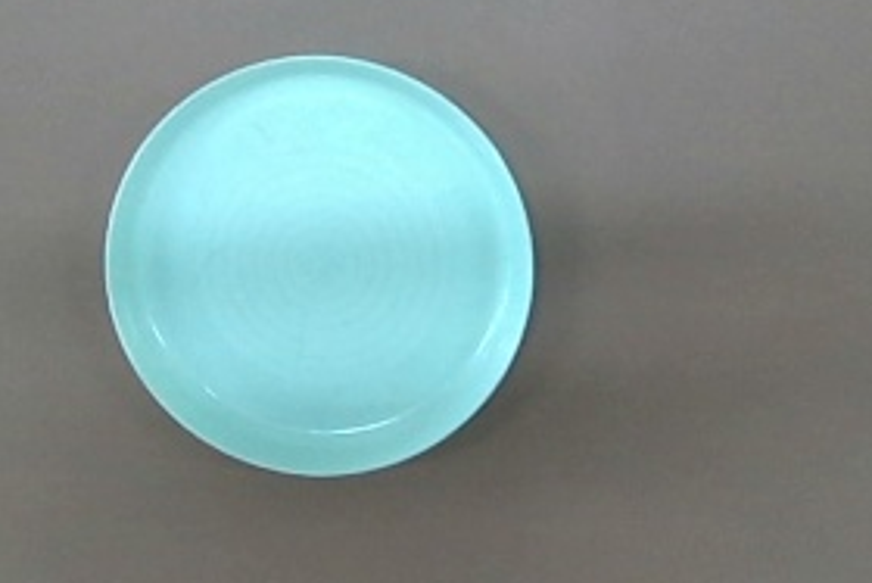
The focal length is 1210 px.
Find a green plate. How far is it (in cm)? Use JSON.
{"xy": [316, 244], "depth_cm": 53.3}
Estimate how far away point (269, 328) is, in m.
0.540
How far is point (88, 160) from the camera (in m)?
0.530
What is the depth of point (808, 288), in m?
0.530
